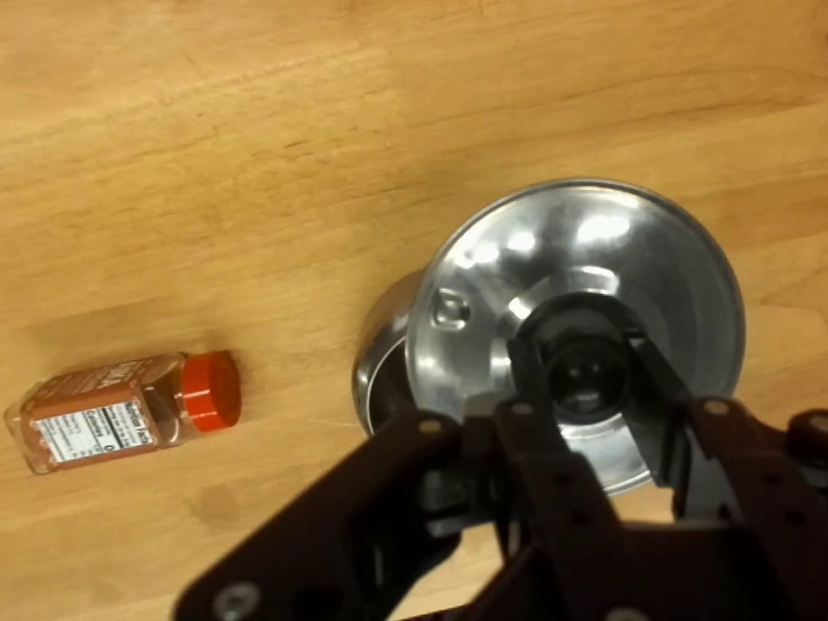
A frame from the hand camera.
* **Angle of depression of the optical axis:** 69°
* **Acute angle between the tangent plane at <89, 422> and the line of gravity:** 88°
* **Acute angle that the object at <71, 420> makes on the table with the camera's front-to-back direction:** 79°
